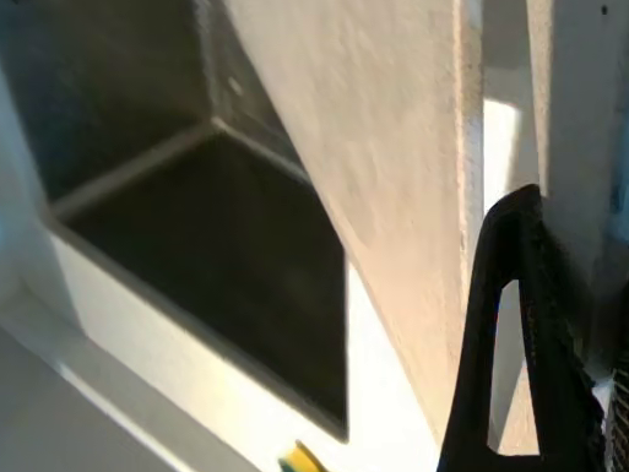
How far is the spot at pixel 152,188 from me, looking through this camera?
Roughly 94.0 cm.

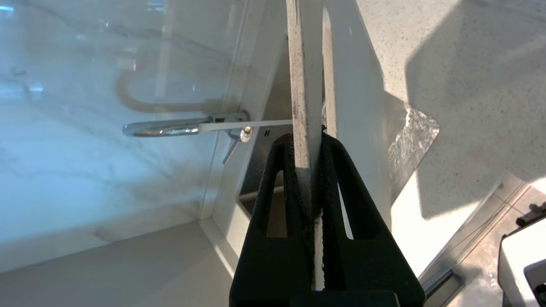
How far is the spot at pixel 394,51 from me, looking through this camera?
Roughly 50.0 cm.

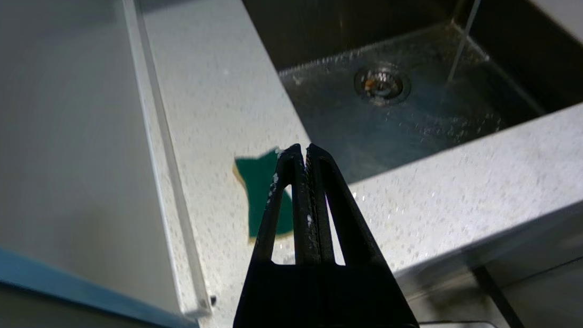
How far is the spot at pixel 348,78 from me, looking through this camera?
Roughly 75.8 cm.

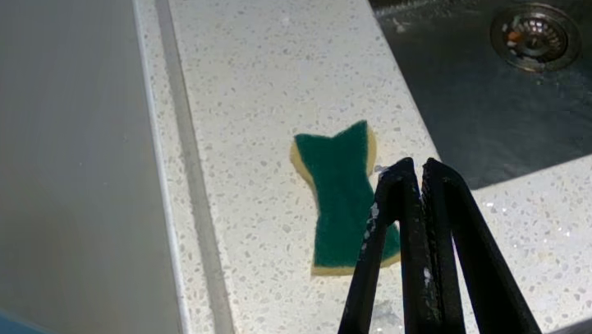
How far is the spot at pixel 231,128 from me, looking through this camera?
Roughly 37.9 cm.

